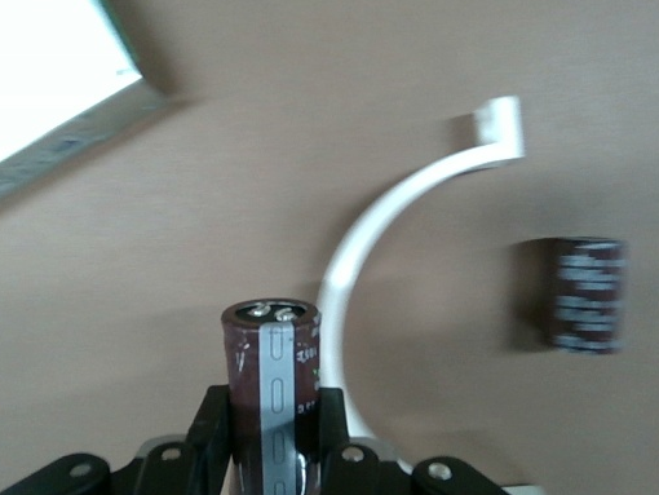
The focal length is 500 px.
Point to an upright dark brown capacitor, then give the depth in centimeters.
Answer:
[271, 375], 14.0 centimeters

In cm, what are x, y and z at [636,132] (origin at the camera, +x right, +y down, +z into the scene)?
(13.6, -5.1, 22.7)

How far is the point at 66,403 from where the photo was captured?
22.5 cm

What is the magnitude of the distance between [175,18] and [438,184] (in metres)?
0.137

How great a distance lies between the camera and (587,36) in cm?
22.3

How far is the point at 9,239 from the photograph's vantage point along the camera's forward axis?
218 mm

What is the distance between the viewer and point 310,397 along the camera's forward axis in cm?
14.5

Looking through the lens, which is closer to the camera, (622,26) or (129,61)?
(129,61)

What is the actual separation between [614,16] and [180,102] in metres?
0.194

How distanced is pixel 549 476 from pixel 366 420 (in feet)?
0.295

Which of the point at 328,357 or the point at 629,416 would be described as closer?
the point at 328,357

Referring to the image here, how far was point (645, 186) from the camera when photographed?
9.01 inches

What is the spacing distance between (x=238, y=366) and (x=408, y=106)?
13.9 centimetres

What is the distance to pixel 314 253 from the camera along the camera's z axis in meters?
0.225

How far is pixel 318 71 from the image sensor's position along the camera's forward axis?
0.219 m

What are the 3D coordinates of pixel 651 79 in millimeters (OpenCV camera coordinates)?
(142, -74, 225)

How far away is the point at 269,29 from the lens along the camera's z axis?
0.711 feet

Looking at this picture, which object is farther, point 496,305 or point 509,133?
point 496,305
